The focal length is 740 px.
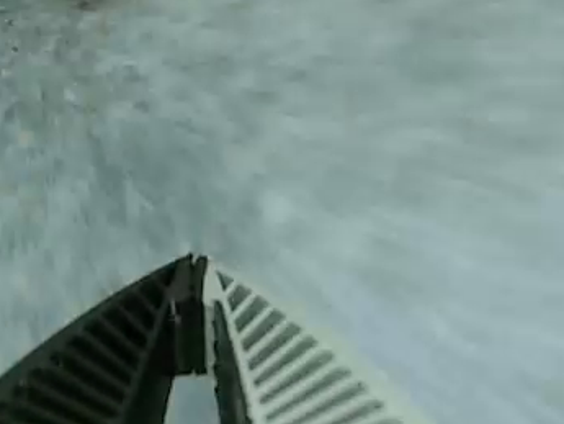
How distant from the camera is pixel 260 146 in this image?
156 mm

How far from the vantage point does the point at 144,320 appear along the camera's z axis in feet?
0.388

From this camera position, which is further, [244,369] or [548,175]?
[548,175]

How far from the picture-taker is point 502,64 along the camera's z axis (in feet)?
0.476

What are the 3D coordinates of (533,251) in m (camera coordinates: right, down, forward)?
(0.047, 0.007, 0.147)

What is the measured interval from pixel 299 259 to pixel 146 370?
57 millimetres

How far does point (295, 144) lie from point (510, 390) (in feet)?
0.205

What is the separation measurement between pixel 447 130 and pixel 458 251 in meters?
0.024

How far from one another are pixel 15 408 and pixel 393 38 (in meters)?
0.098

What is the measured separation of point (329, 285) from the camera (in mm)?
155

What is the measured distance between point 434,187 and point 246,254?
4.1cm

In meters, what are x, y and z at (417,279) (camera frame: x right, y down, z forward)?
(0.027, 0.013, 0.151)

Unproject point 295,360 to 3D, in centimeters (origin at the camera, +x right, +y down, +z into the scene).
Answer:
(0.2, 2.0, 10.4)

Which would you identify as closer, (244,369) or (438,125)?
(244,369)

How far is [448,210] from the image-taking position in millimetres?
149

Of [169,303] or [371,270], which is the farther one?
[371,270]

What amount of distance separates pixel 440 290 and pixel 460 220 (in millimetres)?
14

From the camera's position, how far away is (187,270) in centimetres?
13.2

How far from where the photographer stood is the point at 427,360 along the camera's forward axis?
0.498 feet

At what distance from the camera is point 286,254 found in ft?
0.513

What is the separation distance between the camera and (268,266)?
0.157 meters
